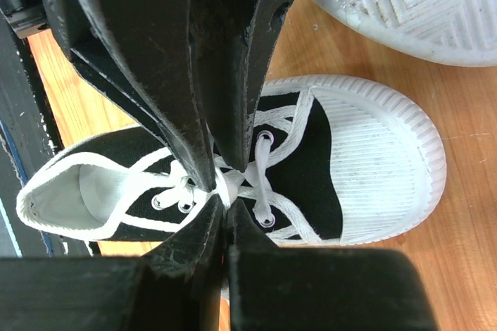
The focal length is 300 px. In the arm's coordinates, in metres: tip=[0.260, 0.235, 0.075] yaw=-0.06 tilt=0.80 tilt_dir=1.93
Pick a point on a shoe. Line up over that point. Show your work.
Shoe: at (473, 33)
Going straight down, the gripper lands at: (266, 180)
Error right in the image ≈ 0.099 m
Error up in the image ≈ 0.075 m
Image right, in the arm's axes = (cos(yaw), sin(yaw)) = (cos(-0.06), sin(-0.06)) = (0.998, -0.060)
Image up, in the arm's axes = (-sin(yaw), cos(yaw)) = (0.060, 0.998)
Move = error right × image right + error up × image up = 0.099 × (0.998, -0.060) + 0.075 × (0.060, 0.998) = (0.103, 0.069) m
New position = tip + move = (0.260, 0.235) + (0.103, 0.069) = (0.363, 0.304) m
Distance to move = √(0.103² + 0.069²) = 0.124 m
Lined up before moving (within 0.02 m)? 0.124 ≥ 0.02, so no
